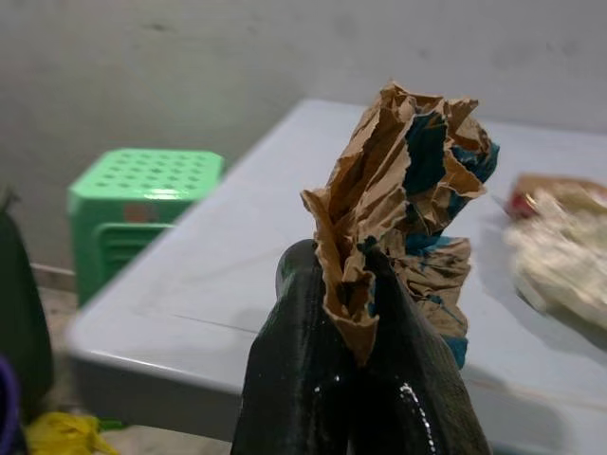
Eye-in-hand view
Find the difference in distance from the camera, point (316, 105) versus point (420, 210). around 70.2 centimetres
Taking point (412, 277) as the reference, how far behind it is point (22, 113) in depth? around 83.1 centimetres
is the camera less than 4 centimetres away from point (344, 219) no
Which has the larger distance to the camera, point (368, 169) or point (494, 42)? point (494, 42)
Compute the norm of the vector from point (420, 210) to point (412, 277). around 2.4 centimetres
